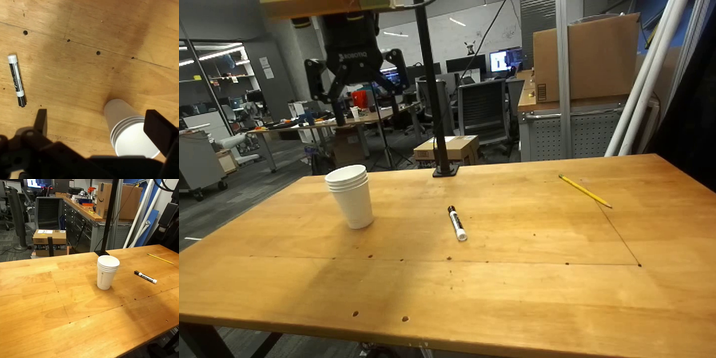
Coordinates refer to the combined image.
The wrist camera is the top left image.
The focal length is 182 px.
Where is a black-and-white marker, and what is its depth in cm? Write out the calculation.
Location: (17, 81)
Opposite edges: (11, 54), (23, 107)
Span in the image = sqrt((23 - 11)^2 + (107 - 54)^2) = 54 px
Physical span: about 12.1 cm
Depth = focal length * physical span / span in the image = 182 * 12.1 / 54 = 40.8 cm
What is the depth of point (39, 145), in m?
0.102
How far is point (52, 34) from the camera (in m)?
0.376
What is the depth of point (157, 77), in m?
0.421
